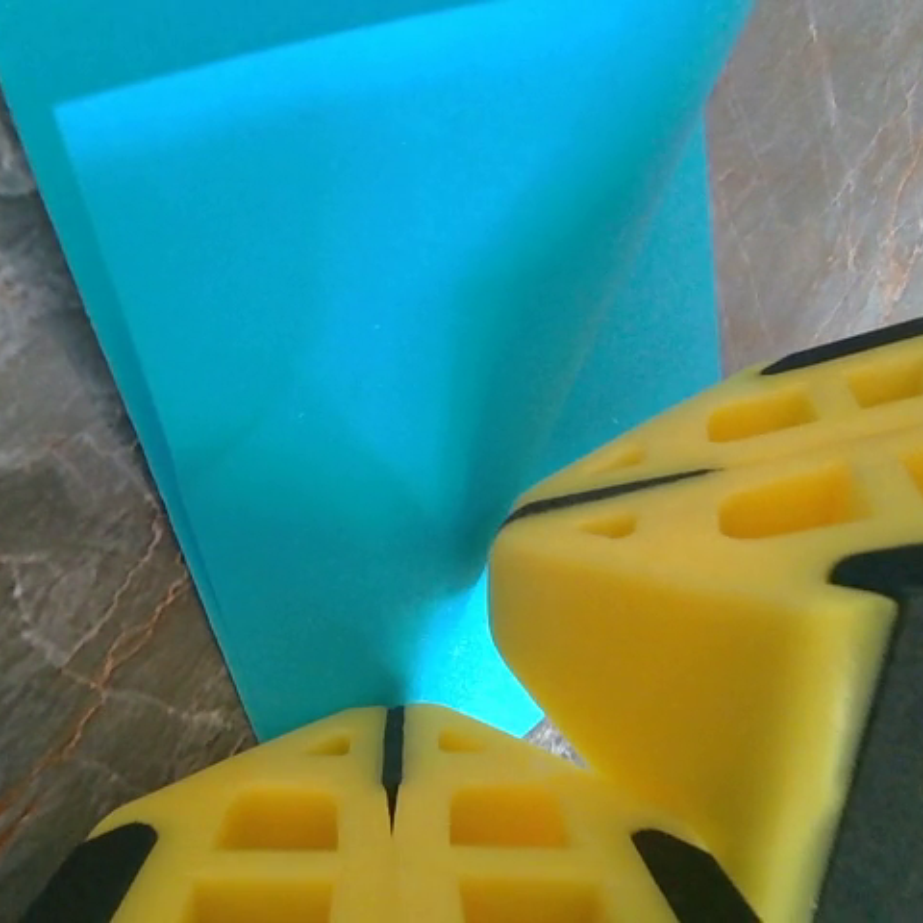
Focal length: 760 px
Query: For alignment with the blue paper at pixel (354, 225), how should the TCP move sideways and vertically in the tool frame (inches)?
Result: Correction is 0.2 in to the left and 2.4 in up.
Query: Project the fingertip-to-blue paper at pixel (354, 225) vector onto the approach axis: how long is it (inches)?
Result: Around 0.4 in forward.
